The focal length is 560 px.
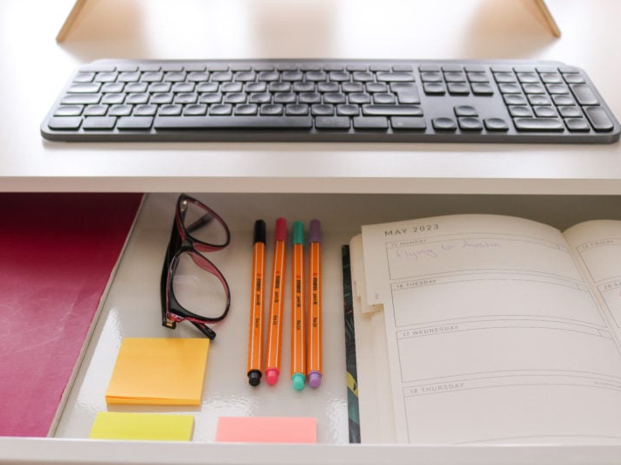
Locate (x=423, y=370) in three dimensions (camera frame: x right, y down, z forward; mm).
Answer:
(97, 119, 482)

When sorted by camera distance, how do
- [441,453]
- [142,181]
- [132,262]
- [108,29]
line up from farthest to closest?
[108,29] > [132,262] > [142,181] > [441,453]

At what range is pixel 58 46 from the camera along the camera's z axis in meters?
0.71

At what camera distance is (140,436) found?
47 cm

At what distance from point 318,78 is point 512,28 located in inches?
11.8

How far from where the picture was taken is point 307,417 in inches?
19.2

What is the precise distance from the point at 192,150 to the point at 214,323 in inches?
6.9

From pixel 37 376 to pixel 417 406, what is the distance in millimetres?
333

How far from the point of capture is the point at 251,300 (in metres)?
0.58

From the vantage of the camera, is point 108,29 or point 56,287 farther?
point 108,29

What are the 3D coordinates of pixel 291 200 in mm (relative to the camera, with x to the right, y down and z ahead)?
(-25, -42, 734)

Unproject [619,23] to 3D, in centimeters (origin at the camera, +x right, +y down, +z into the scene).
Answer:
(41, -28, 74)

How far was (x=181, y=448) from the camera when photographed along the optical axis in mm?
327

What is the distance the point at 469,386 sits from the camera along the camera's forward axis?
47 cm

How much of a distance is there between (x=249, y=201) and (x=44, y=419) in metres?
0.36

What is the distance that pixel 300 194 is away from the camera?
74 cm

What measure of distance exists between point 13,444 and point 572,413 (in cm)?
40

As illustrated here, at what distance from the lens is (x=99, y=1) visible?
812 mm

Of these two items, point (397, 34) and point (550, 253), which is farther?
point (397, 34)

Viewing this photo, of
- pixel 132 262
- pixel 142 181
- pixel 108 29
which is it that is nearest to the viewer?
pixel 142 181

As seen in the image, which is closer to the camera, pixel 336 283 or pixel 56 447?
pixel 56 447

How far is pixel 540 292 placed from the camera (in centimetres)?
53

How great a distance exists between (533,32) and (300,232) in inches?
15.9
